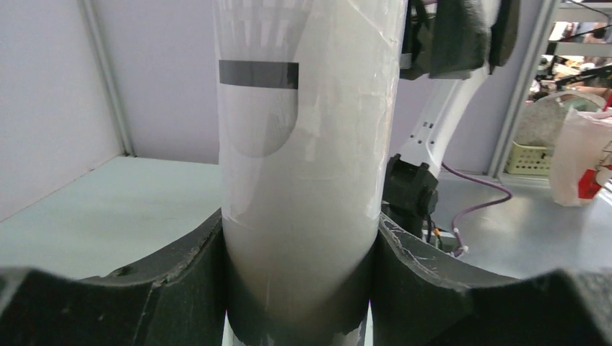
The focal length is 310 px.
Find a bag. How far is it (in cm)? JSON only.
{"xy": [581, 163], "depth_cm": 62.3}
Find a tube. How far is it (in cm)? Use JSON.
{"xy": [309, 50], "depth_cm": 7.2}
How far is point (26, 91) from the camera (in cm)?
64.2
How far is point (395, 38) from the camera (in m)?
0.083
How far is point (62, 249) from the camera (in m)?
0.526
